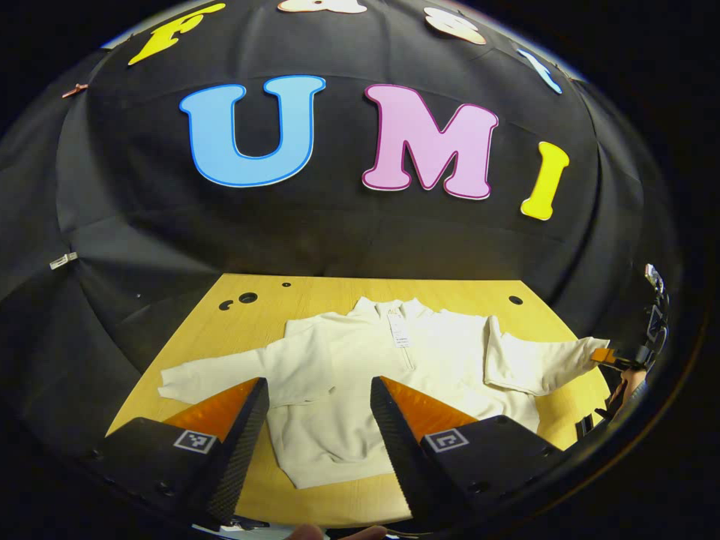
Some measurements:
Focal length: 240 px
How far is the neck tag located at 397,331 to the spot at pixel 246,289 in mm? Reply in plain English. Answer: It comes to 447 mm.
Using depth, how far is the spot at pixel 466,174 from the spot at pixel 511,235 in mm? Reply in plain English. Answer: Straight line: 298 mm.
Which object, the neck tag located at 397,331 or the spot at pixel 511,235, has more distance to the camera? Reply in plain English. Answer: the spot at pixel 511,235
